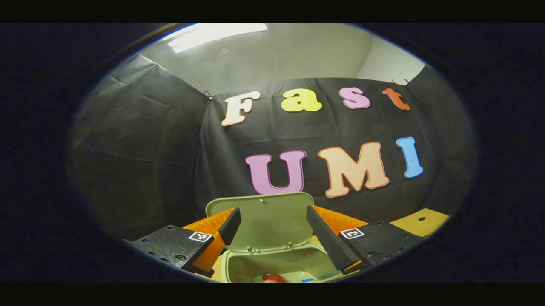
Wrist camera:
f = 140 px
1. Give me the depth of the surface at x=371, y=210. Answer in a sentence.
Along the camera's viewing axis, the surface at x=371, y=210 is 19.5in out.
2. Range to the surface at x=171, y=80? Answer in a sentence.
The range from the camera to the surface at x=171, y=80 is 23.2in.
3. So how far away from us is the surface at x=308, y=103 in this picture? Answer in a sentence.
The scene depth at the surface at x=308, y=103 is 30.4in.
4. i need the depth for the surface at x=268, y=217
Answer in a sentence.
The camera's distance to the surface at x=268, y=217 comes out to 8.6in.
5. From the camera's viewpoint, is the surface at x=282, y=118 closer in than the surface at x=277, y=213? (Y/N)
N
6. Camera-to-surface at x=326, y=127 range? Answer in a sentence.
Relative to the camera, the surface at x=326, y=127 sits at a depth of 26.6in.
